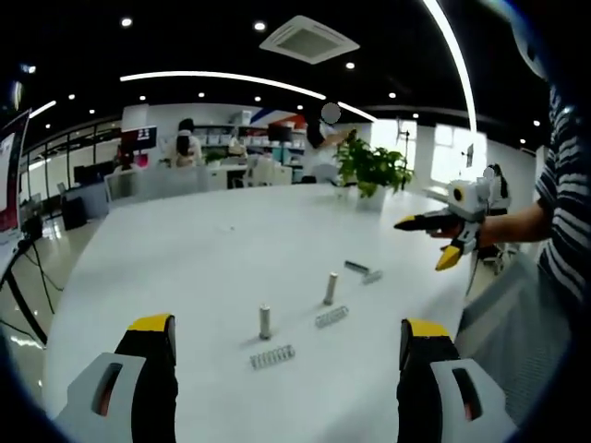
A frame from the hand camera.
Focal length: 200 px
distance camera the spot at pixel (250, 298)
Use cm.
roughly 29.7 cm
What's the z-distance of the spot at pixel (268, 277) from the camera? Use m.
roughly 0.356 m
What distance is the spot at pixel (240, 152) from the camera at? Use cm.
roughly 386.8 cm
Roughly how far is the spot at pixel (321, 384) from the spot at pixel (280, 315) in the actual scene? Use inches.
roughly 4.9 in
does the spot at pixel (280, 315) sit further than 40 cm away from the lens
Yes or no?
no
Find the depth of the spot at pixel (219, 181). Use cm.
roughly 271.6 cm
